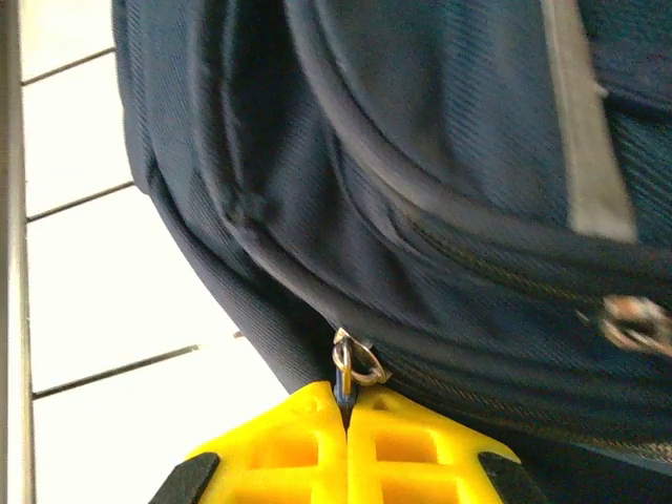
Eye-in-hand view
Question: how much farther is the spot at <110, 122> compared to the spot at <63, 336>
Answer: ~3.2 centimeters

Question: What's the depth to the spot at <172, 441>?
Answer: ~18.8 centimeters

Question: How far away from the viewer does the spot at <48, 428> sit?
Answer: ~20.1 centimeters

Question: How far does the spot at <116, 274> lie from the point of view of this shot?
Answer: ~21.7 centimeters

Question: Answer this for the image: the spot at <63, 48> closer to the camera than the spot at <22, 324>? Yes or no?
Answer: No

